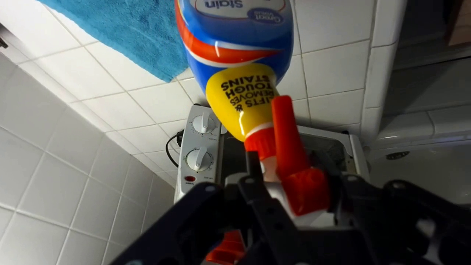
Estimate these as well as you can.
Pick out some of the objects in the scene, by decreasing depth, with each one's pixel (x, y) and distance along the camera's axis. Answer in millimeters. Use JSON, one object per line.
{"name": "blue towel", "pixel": [145, 32], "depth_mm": 397}
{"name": "red plastic object", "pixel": [305, 187], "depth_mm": 128}

